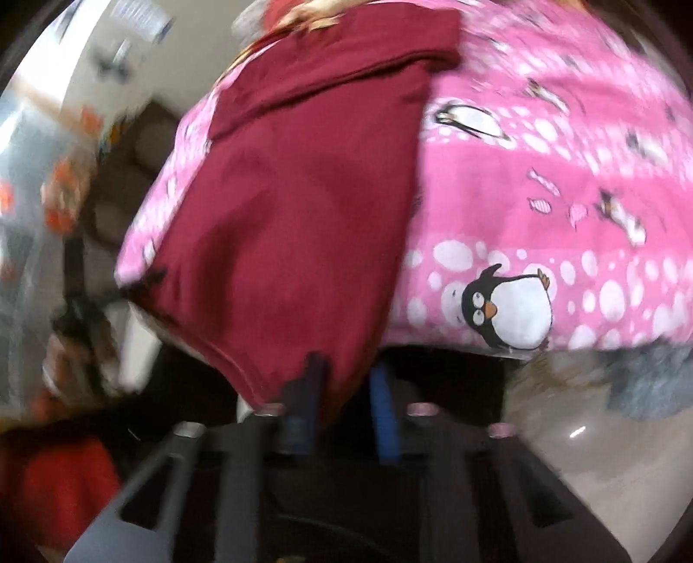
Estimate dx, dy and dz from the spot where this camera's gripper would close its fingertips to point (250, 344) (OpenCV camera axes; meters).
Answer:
(-0.064, -0.002, 0.034)

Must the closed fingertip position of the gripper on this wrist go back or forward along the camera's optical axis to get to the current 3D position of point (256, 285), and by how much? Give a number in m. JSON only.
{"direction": "forward", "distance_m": 0.043}

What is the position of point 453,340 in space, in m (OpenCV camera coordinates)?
(0.049, 0.023, 0.115)

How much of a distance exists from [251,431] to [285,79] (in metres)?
0.42

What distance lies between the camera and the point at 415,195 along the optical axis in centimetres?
13.5

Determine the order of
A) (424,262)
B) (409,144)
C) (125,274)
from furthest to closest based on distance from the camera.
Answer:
(125,274) > (409,144) > (424,262)

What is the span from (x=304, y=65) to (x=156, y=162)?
233.8 centimetres

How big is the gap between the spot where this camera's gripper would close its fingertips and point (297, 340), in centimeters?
3.4

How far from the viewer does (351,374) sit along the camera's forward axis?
11.2cm

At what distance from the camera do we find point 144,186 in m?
1.85

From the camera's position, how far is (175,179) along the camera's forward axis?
40.0 cm

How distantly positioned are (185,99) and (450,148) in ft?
6.68

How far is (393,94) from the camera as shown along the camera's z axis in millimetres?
173

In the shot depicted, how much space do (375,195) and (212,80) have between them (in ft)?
6.00

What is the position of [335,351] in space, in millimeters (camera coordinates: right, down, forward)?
(-5, 28, 121)

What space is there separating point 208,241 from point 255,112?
0.773 ft

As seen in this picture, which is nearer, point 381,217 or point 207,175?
point 381,217

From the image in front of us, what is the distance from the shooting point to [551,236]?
10.7 cm

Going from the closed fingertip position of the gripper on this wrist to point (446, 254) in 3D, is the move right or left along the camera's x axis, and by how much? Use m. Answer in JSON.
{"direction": "right", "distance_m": 0.044}

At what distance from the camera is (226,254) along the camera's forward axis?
0.19 m

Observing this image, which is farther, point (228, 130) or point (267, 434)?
point (228, 130)

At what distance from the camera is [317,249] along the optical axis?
15.4cm

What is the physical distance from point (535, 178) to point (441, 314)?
0.342 ft

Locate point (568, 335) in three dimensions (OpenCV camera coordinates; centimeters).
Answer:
(10.8, 2.2, 9.5)

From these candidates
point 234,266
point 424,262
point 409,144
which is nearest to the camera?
point 424,262

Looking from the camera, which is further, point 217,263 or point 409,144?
point 217,263

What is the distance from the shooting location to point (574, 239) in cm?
10.1
